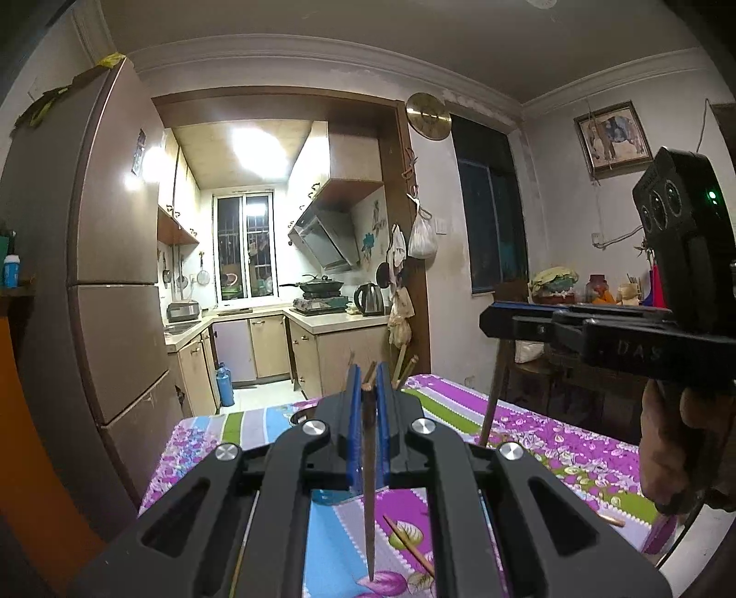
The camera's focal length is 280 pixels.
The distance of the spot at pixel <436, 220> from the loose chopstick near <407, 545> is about 1.57 m.
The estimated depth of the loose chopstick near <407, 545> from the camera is 0.25 m.
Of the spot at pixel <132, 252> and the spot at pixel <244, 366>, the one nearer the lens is the spot at pixel <132, 252>.
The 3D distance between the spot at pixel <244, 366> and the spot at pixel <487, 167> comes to 2.97 m.
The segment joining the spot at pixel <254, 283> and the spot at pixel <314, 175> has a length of 1.89 m.
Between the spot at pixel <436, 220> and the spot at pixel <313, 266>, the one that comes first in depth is the spot at pixel <436, 220>.
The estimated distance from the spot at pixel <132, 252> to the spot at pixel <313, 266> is 2.67 m.
